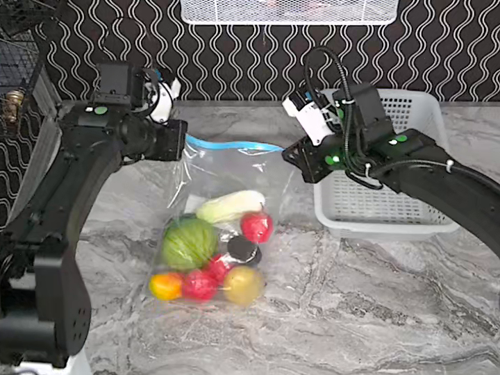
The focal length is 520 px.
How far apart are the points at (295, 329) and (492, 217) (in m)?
0.449
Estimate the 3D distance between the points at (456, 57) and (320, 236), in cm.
52.2
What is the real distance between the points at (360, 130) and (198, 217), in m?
0.372
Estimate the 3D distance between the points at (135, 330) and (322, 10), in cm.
64.6
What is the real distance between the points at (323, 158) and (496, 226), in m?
0.308
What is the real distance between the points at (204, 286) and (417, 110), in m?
0.590
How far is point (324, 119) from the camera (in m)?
0.807
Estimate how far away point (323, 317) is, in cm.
90.6
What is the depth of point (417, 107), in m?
1.120
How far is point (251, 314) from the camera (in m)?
0.915
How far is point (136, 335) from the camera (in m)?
0.890
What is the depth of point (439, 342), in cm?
88.2
